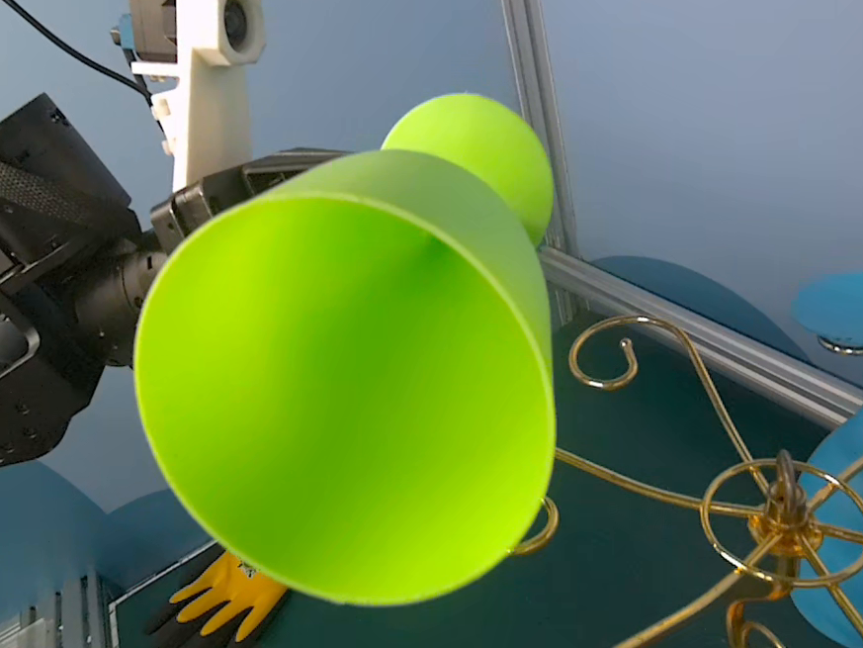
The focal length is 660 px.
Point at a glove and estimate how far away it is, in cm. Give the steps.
Location: (224, 588)
Opposite edges: (177, 593), (253, 646)
Size in pixels = √((253 - 177)² + (646 - 593)²) = 93 px
True size ≈ 9.9 cm
Depth = focal length · true size / size in pixels = 660 · 9.9 / 93 = 70.3 cm
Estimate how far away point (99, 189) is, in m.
0.320
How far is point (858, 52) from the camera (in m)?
0.519
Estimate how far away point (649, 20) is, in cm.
68.9
